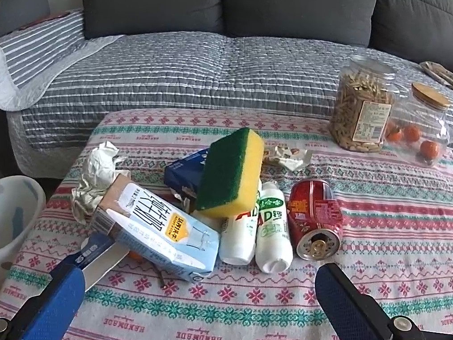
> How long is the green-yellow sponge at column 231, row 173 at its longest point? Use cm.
Roughly 9.1 centimeters at its longest.
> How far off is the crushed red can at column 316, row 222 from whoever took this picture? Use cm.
The depth is 27.1 centimeters.
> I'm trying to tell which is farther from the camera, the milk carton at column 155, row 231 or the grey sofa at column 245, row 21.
My answer is the grey sofa.
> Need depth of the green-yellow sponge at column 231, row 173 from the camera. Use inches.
Estimated at 10.2 inches.
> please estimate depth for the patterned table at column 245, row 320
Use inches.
The camera is 9.1 inches from the patterned table at column 245, row 320.
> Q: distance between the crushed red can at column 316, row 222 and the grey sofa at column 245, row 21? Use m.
Somewhere around 0.833 meters.
